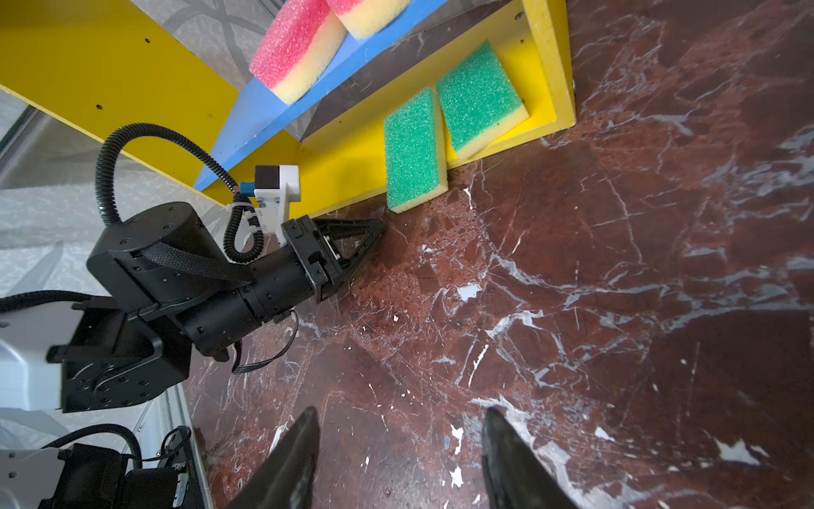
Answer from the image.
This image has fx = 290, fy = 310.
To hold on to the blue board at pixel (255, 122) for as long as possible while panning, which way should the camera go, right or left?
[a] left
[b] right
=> a
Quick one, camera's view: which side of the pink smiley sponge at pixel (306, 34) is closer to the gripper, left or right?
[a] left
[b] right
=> b
